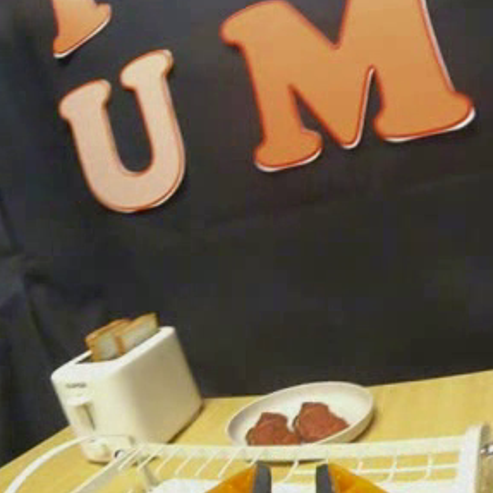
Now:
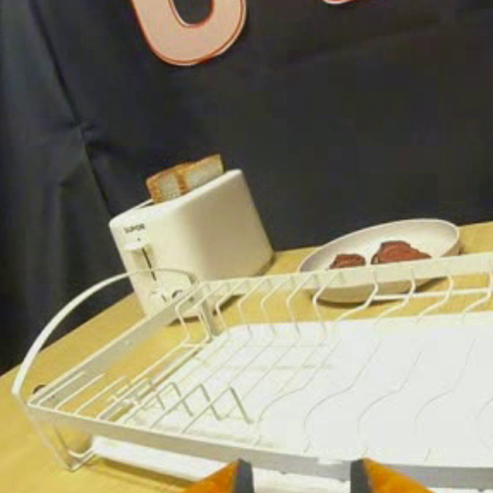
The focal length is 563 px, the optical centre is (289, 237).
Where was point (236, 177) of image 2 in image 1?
[169, 335]
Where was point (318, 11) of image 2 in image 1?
[252, 175]
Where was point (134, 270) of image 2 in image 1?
[76, 422]
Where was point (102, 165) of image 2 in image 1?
[37, 296]
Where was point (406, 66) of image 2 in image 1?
[331, 231]
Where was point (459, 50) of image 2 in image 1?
[381, 220]
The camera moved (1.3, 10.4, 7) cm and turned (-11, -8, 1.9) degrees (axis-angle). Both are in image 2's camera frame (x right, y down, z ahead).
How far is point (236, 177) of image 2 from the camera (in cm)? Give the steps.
Same point in image 1: (169, 335)
Lens distortion: too large to triangulate
Depth ≈ 78.1 cm
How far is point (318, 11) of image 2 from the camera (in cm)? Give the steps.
Same point in image 1: (252, 175)
Lens distortion: too large to triangulate
Depth ≈ 79.4 cm
